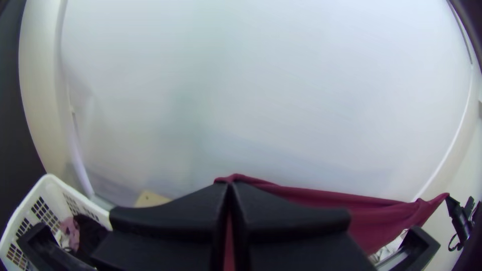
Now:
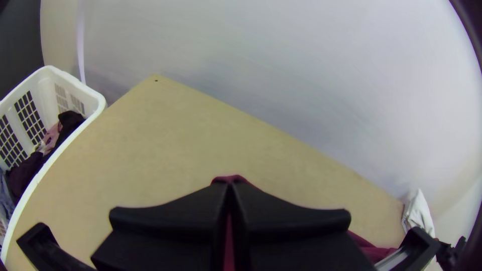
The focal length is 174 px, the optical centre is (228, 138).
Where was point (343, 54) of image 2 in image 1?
[283, 162]
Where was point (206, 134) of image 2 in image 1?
hidden
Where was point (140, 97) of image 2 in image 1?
hidden
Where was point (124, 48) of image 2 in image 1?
[113, 162]
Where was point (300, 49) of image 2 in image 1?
[248, 166]
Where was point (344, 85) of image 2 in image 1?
[288, 180]
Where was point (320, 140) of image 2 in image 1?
hidden
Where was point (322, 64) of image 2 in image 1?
[267, 172]
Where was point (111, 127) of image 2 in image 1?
hidden
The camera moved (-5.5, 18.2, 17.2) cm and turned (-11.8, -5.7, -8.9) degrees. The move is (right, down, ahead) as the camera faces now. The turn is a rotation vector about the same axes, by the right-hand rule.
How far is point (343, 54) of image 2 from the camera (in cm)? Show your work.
Match in image 1: (283, 162)
Lens distortion: too large to triangulate
Depth ≈ 28.5 cm
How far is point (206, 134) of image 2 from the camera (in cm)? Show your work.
Match in image 1: hidden, so can't triangulate
Depth ≈ 30.2 cm
